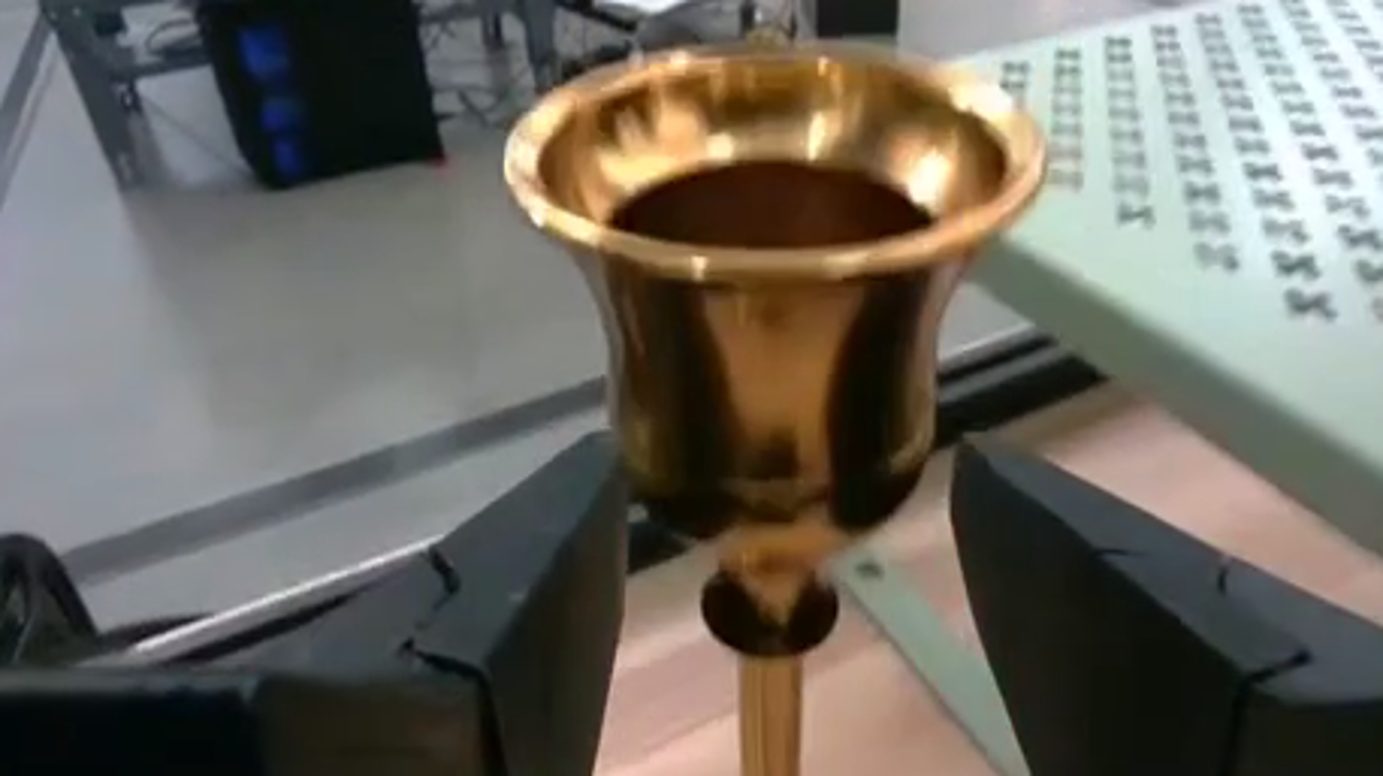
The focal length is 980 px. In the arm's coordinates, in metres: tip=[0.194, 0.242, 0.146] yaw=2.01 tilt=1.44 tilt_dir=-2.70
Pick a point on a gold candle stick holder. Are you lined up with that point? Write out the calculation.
Gold candle stick holder: pixel (768, 185)
Going straight down, the gripper lands at: (794, 518)
Error right in the image ≈ -0.003 m
Error up in the image ≈ 0.013 m
Image right, in the arm's axes = (cos(yaw), sin(yaw)) = (cos(2.01), sin(2.01)) = (-0.425, 0.905)
Image up, in the arm's axes = (-sin(yaw), cos(yaw)) = (-0.905, -0.425)
Move = error right × image right + error up × image up = -0.003 × (-0.425, 0.905) + 0.013 × (-0.905, -0.425) = (-0.010, -0.008) m
Goal = tip + move = (0.194, 0.242) + (-0.010, -0.008) = (0.184, 0.234) m
Length of the move = √((-0.010)² + (-0.008)²) = 0.013 m
Lined up (within 0.02 m)? 0.013 < 0.02, so yes
